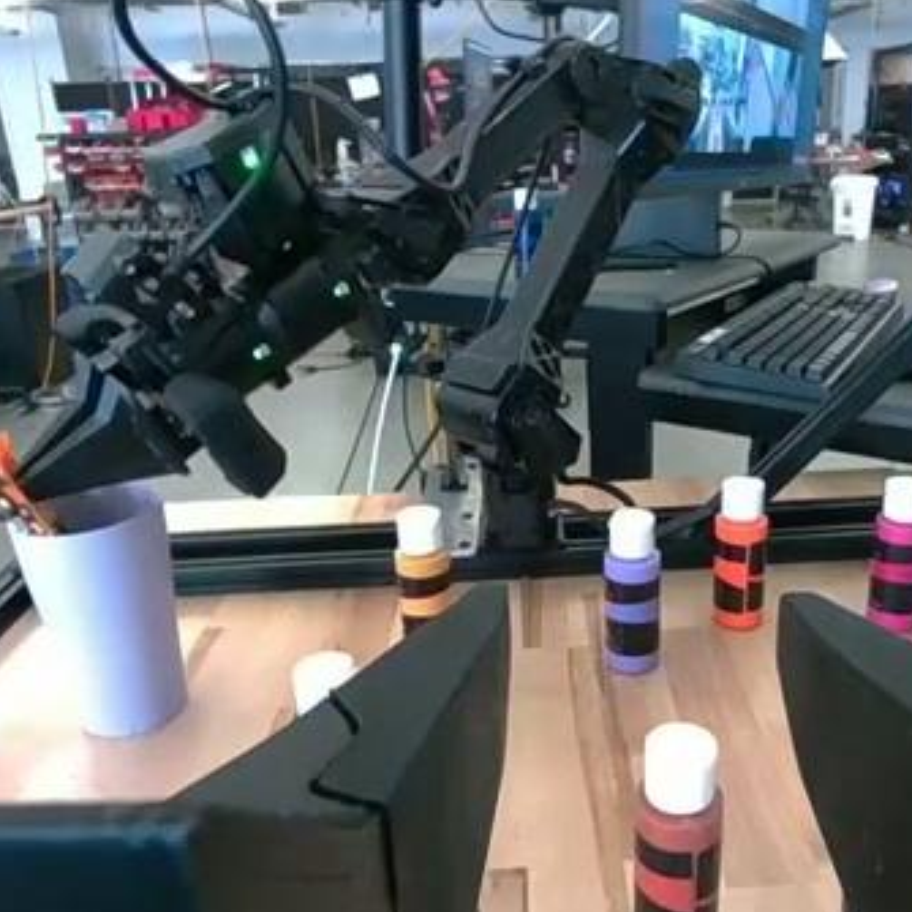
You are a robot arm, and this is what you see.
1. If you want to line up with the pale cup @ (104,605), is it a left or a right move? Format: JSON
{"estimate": "left"}
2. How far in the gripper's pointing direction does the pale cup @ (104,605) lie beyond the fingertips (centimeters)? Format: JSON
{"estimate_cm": 31.0}
